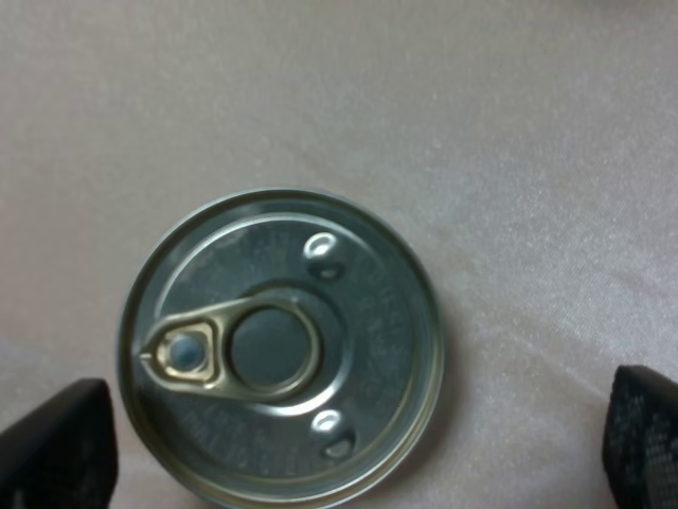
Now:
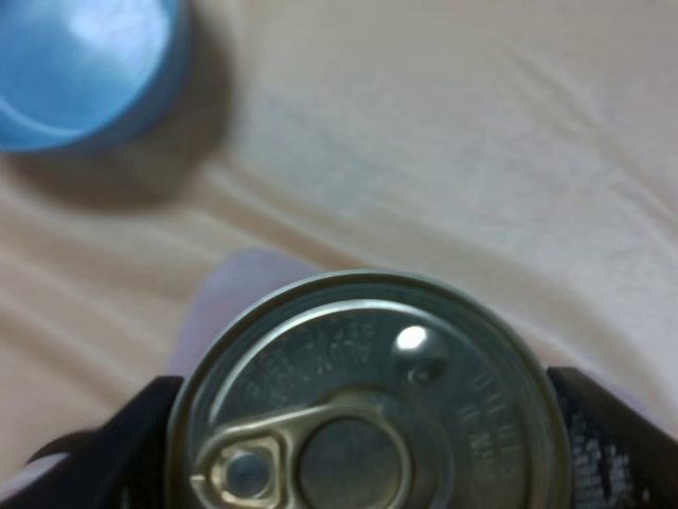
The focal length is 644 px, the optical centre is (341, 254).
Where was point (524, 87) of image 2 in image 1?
hidden
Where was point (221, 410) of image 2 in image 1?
moved
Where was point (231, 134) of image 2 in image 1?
out of view
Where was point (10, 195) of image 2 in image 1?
out of view
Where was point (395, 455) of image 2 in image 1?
moved
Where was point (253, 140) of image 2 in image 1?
out of view
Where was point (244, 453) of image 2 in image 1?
moved
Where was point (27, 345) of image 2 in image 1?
out of view
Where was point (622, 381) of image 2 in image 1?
out of view
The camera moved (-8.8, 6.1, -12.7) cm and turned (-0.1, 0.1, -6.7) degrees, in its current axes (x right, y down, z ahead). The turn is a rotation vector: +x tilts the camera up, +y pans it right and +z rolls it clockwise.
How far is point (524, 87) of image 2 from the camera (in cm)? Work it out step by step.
Match in image 1: hidden, so can't triangulate
Estimated depth ~ 28.7 cm
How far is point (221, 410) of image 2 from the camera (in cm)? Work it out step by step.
Match in image 1: it moved, so can't triangulate
Estimated depth ~ 10.0 cm
